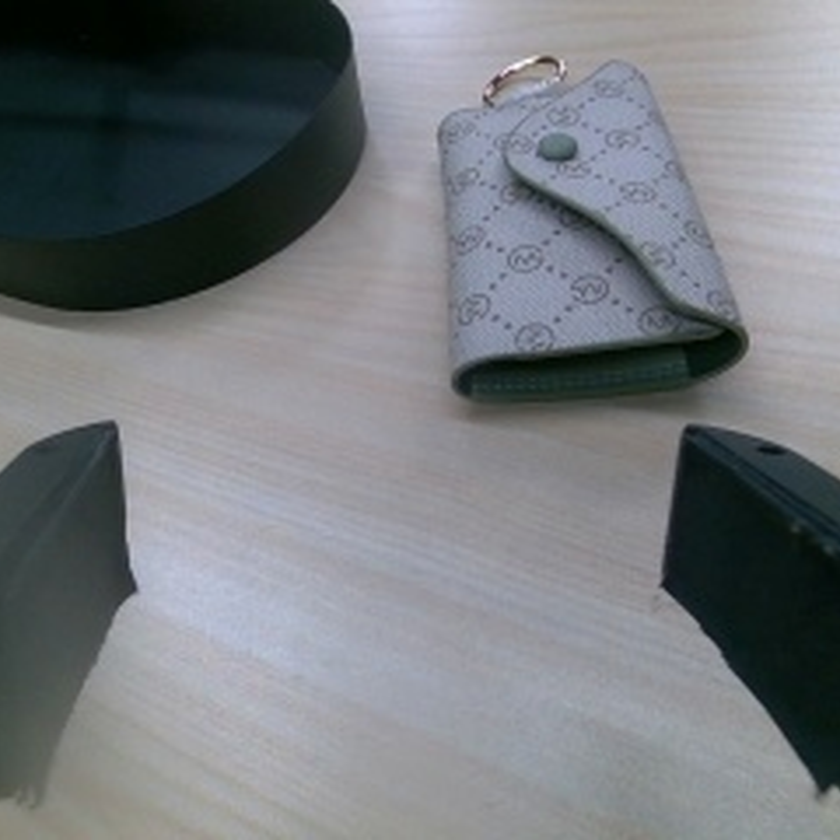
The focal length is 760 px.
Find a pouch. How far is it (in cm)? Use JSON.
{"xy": [575, 229], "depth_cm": 18.7}
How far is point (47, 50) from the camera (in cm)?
36.1
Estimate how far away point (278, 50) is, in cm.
30.8
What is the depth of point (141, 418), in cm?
21.1
